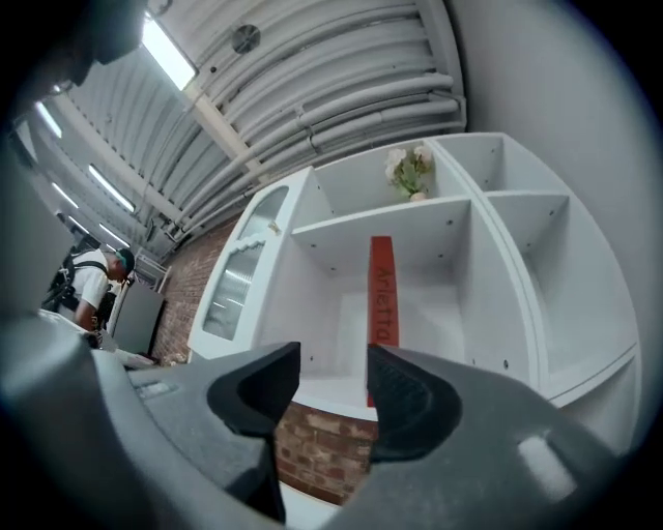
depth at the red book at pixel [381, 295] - 0.222 meters.
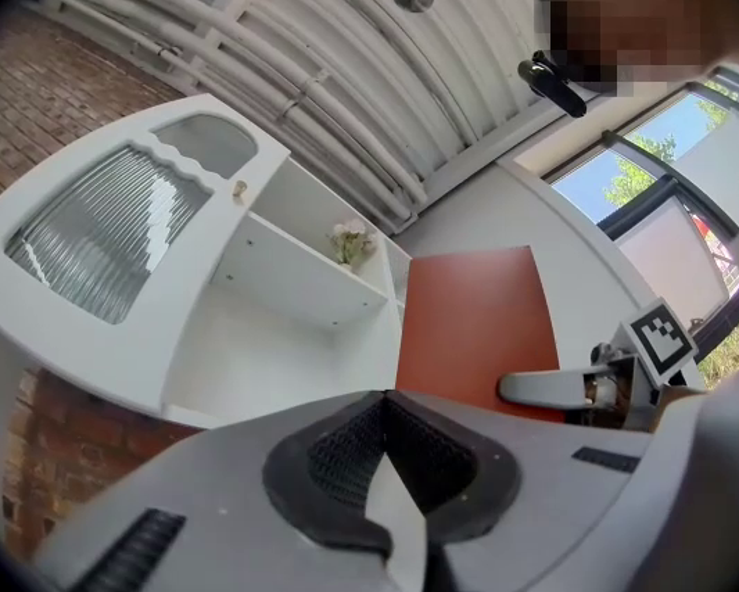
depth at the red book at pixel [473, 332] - 0.219 meters.
